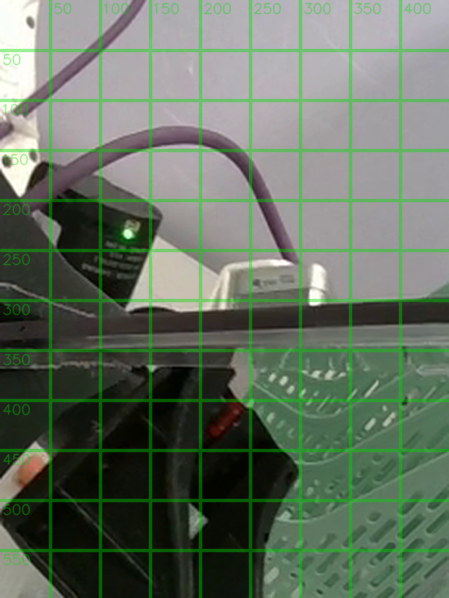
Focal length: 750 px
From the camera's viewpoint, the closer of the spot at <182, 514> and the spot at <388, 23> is the spot at <182, 514>.
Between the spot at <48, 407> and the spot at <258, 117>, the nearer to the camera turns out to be the spot at <48, 407>.
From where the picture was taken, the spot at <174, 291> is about 37.6 in away.
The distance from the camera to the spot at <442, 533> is 20.1 in.
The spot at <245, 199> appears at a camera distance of 41.7 in.
